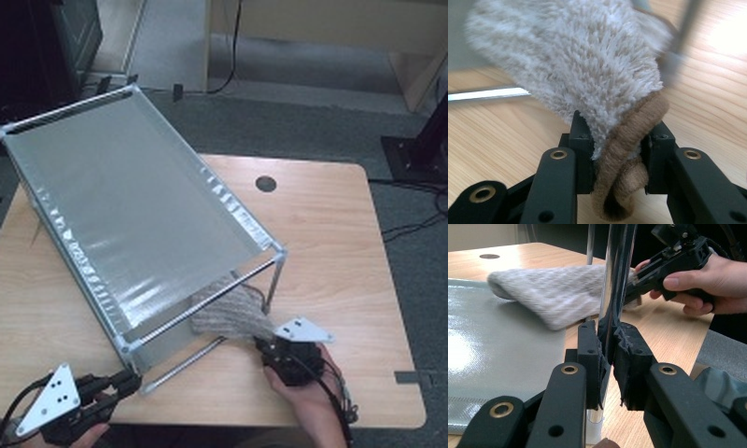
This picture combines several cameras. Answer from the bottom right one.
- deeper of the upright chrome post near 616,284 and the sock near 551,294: sock
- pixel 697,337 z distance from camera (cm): 30.0
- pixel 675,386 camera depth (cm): 6.6
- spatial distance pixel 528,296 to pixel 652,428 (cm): 22.5
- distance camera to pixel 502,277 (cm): 26.4
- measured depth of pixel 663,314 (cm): 35.0
